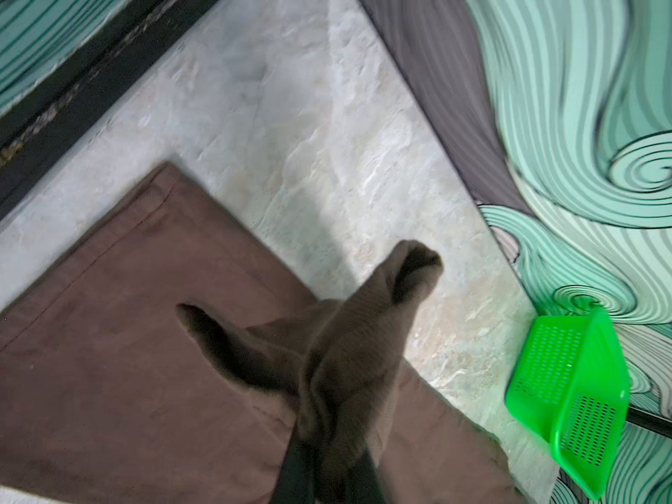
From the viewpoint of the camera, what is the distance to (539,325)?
1.890ft

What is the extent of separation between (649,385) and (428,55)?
0.83 m

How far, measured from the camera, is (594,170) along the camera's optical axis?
1.173 feet

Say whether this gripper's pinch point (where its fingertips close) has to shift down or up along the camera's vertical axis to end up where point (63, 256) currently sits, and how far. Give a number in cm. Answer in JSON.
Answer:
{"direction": "up", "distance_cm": 5.0}

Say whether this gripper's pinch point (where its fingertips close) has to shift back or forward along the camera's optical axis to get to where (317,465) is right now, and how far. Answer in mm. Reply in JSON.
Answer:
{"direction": "back", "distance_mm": 26}

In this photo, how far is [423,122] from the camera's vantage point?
37.7cm

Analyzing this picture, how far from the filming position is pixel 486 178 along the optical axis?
442 millimetres

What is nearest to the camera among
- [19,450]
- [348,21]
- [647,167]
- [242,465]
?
[19,450]

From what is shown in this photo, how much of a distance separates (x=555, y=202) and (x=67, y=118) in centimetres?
55.8

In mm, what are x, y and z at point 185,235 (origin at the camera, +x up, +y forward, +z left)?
(12, 226, 123)

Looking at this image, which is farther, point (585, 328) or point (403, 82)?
point (585, 328)

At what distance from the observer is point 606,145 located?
33.0 cm

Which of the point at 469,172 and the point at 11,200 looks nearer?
the point at 11,200

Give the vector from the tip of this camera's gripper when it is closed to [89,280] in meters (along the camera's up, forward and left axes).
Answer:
(0.034, 0.100, 0.170)

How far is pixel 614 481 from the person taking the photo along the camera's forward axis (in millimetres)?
731

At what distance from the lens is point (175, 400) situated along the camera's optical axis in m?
0.23

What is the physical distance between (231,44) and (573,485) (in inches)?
45.84

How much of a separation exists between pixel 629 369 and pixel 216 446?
0.87 metres

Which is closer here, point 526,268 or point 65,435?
point 65,435

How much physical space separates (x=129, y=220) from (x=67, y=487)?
7.32 inches

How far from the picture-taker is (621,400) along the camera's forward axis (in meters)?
0.67

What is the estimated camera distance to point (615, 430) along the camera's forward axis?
0.66 metres

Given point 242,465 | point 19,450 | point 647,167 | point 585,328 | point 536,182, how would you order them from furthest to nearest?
1. point 585,328
2. point 536,182
3. point 647,167
4. point 242,465
5. point 19,450

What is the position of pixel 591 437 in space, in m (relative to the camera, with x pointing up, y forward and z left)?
(-0.398, 0.665, -0.586)

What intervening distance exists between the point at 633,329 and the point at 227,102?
2.494ft

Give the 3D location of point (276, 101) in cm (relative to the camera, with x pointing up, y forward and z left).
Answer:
(13.0, 26.4, 5.5)

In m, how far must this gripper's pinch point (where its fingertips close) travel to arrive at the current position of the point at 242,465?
0.24
